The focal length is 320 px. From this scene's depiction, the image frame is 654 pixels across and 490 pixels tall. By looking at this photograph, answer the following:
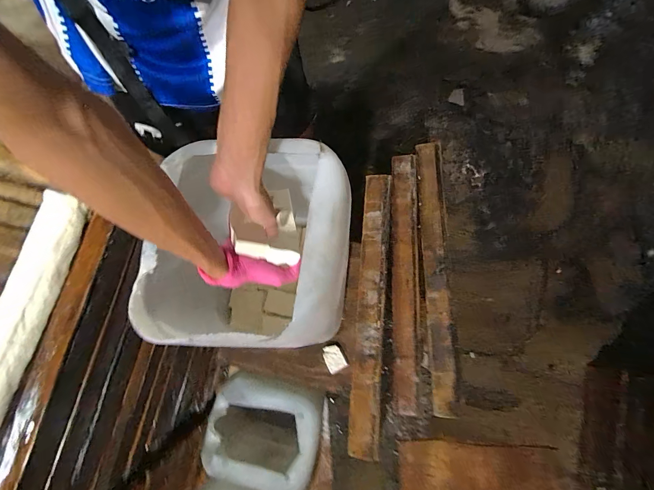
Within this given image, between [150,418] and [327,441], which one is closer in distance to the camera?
[150,418]

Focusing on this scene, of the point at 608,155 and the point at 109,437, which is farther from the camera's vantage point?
the point at 608,155

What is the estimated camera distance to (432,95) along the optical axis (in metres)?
1.373

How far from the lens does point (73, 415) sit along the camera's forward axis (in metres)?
0.434

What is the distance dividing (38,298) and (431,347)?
1.986 ft

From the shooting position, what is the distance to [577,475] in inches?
40.72

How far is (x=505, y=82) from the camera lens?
1.332 meters

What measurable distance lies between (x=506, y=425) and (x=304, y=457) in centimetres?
78.5

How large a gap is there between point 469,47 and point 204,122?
1345mm

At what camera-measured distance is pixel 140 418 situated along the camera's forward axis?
62.3 centimetres

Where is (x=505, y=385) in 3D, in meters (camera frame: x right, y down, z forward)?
(0.635, 0.501, 1.140)

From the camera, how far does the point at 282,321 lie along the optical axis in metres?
0.736

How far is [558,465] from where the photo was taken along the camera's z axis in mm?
1078

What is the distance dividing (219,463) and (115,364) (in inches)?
15.46

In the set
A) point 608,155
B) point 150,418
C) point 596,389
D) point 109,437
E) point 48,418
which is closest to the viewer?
point 48,418

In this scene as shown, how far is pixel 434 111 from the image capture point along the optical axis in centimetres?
134.9

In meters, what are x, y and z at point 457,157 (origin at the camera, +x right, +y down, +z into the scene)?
(0.511, -0.342, 1.253)

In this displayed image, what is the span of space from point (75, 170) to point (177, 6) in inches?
8.99

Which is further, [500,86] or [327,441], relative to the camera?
[500,86]

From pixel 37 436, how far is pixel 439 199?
72.2 cm

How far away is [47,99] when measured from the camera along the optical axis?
0.214m

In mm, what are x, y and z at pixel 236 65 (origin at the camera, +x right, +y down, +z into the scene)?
(-91, -180, 322)

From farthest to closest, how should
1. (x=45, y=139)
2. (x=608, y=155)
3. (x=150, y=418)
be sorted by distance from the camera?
1. (x=608, y=155)
2. (x=150, y=418)
3. (x=45, y=139)
